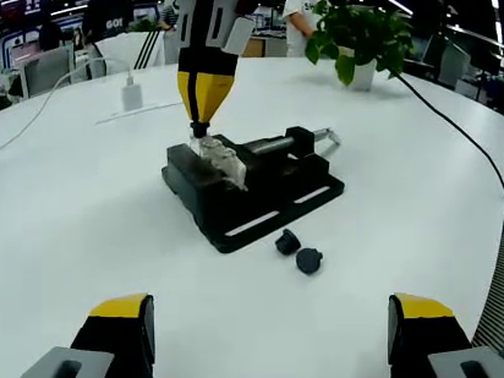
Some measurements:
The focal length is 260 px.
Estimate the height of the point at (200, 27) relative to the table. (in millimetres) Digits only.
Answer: 154
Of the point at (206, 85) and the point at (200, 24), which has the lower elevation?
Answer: point at (206, 85)
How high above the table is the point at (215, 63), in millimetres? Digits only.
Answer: 123
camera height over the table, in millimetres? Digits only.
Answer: 150
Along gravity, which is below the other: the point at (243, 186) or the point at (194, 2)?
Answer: point at (243, 186)
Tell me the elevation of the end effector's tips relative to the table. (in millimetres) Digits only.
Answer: 37
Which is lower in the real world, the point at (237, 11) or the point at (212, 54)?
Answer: point at (212, 54)
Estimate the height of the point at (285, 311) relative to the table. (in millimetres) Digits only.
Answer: 0
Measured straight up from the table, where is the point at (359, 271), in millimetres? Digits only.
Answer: 0
